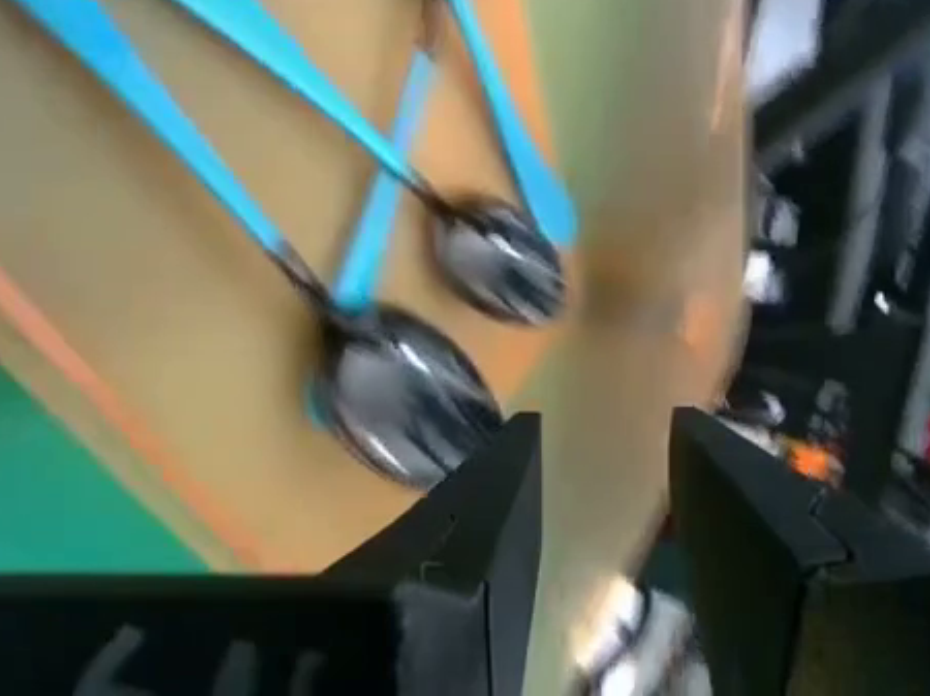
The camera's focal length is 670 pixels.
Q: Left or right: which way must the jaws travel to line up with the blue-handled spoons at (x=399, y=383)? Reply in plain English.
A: Relative to the gripper, the blue-handled spoons at (x=399, y=383) is on the left.
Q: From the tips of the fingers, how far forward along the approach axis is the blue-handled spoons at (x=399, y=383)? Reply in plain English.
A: In the gripper's forward direction, the gap from the tips to the blue-handled spoons at (x=399, y=383) measures 5.3 centimeters.
